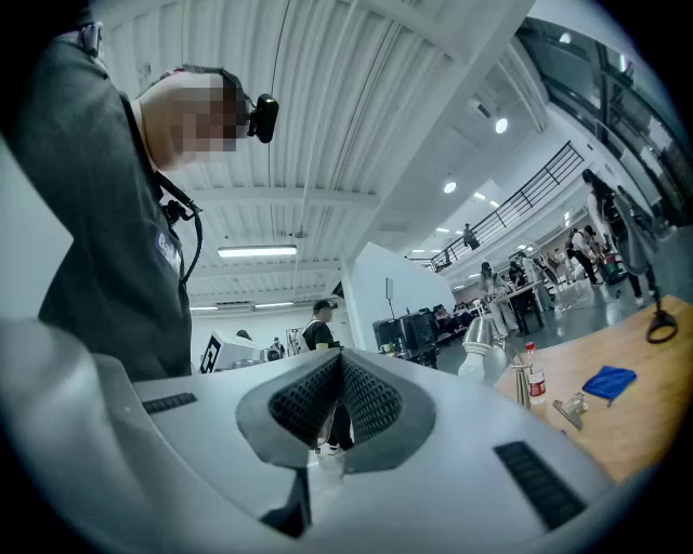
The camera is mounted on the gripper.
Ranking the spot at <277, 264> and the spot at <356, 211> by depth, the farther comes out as the spot at <277, 264>.
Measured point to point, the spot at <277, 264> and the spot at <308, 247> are 0.76 m apart.
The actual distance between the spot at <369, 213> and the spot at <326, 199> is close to 0.66 m.
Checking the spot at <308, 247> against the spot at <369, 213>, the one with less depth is the spot at <369, 213>.
